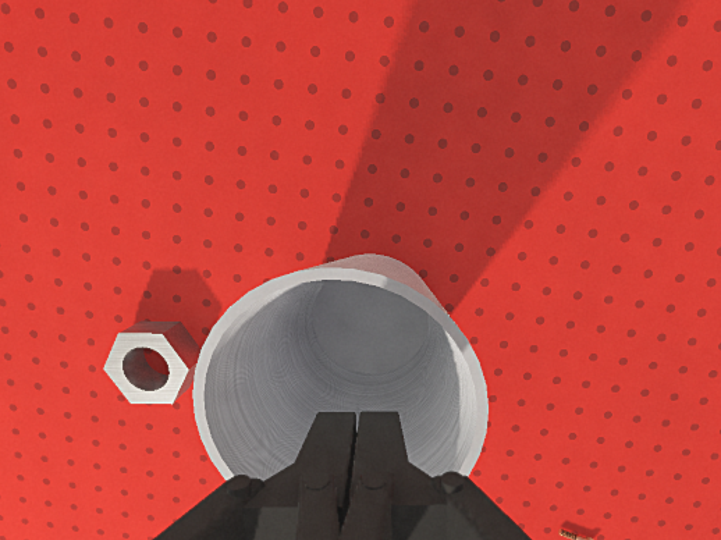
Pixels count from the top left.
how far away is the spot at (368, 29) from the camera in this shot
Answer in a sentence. In camera coordinates, the spot at (368, 29) has a depth of 0.192 metres.
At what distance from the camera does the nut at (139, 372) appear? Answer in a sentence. The nut at (139, 372) appears at a camera distance of 0.225 metres.
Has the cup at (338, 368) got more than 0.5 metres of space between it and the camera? No.
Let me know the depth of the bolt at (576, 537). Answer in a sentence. By my estimate, the bolt at (576, 537) is 0.221 metres from the camera.
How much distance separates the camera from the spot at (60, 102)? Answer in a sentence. Seen from the camera, the spot at (60, 102) lies at a depth of 0.213 metres.
